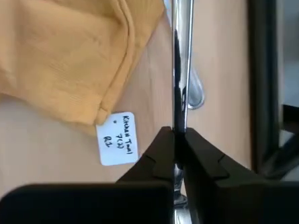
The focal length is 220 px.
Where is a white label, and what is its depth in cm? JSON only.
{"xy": [120, 140], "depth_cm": 19.7}
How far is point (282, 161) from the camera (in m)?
0.188
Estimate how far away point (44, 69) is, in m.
0.165
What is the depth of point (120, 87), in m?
0.183
